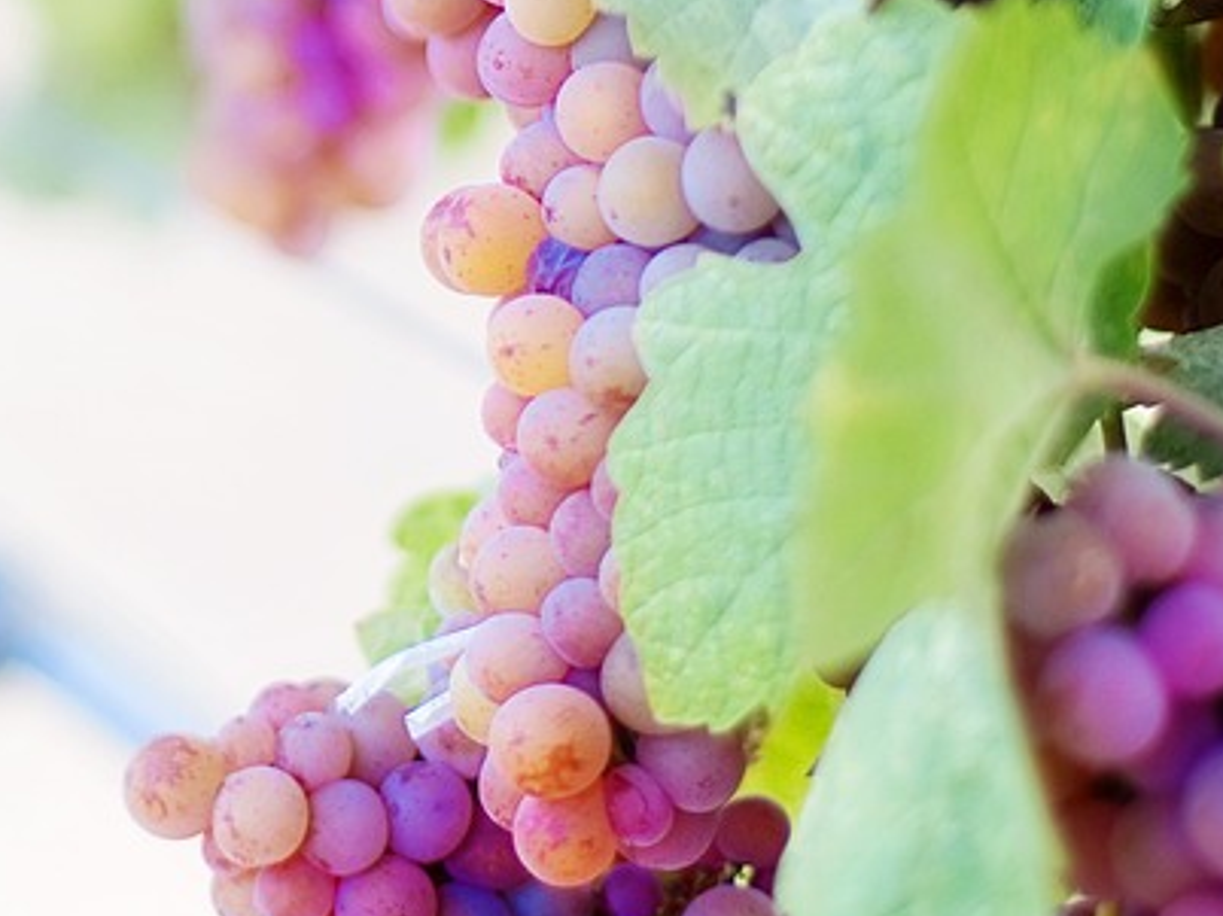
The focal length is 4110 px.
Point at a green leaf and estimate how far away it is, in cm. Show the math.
Pixel: (759, 372)
Endpoints: (664, 716), (883, 7)
Span in pixels = √((883 − 664)² + (716 − 7)²) = 742 px
Physical span ≈ 8.1 cm
Distance from the camera = focal length × physical span ÷ span in pixels = 4110 × 8.1 ÷ 742 = 44.9 cm
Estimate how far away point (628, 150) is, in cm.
48.1
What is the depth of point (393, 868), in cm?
50.4
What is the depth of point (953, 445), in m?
0.41
